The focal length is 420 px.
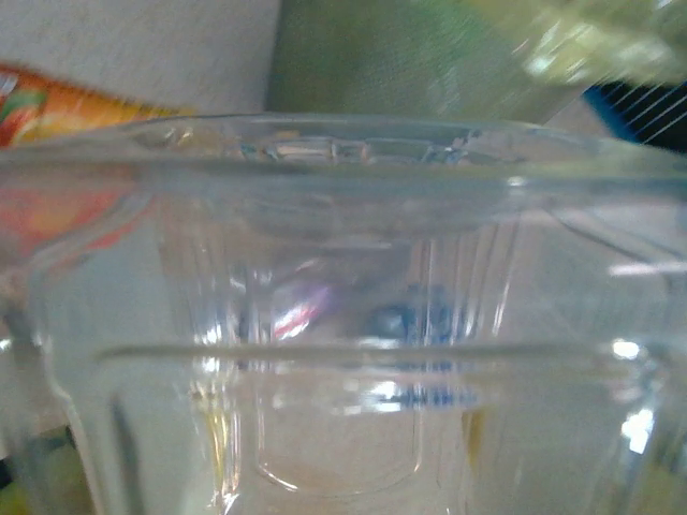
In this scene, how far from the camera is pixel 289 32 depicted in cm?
28.9

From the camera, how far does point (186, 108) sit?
14.21 inches

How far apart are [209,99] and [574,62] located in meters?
0.300

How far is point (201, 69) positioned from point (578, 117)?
1.650 ft

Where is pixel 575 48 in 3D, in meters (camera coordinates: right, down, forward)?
(0.098, -0.088, 0.174)

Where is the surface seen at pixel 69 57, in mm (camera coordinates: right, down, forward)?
(-228, -166, 344)

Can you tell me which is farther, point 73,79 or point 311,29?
point 73,79

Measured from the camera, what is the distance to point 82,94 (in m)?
0.263

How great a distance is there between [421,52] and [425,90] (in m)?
0.024

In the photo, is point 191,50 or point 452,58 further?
point 191,50

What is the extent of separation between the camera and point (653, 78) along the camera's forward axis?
0.200 m

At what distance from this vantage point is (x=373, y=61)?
23.8 cm

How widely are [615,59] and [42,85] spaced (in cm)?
31.5

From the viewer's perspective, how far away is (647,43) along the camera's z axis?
0.597 ft

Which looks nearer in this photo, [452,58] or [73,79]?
[452,58]

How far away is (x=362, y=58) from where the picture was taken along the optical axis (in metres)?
0.241

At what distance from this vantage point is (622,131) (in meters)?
0.641

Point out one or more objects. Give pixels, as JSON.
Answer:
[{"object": "clear bottle", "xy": [344, 323]}]
